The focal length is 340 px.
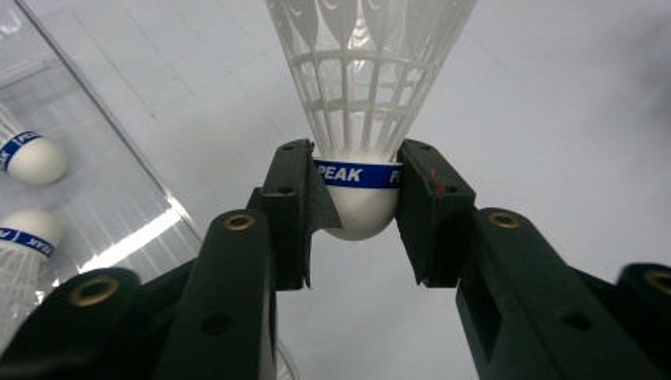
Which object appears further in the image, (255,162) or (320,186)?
(255,162)

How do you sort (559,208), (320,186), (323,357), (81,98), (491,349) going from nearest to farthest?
(491,349)
(320,186)
(323,357)
(81,98)
(559,208)

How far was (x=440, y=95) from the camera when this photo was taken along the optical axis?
262 mm

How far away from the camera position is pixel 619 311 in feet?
0.218

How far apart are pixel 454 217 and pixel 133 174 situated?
200 mm

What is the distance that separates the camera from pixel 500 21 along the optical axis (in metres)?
0.297

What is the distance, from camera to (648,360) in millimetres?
46

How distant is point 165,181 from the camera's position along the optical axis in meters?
0.211

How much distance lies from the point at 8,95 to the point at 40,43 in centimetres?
4.2

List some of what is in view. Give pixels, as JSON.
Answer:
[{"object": "white shuttlecock", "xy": [364, 102]}]

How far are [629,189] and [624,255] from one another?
0.177 ft

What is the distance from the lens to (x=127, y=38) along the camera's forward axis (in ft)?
0.788

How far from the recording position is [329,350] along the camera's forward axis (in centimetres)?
19.3

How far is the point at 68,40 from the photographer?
0.233m

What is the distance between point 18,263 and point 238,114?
0.140m

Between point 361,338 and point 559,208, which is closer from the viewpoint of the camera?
point 361,338

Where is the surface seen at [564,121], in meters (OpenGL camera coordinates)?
(0.181, 0.055, -0.271)

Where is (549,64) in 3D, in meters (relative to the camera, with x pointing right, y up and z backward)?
(0.181, 0.107, -0.288)
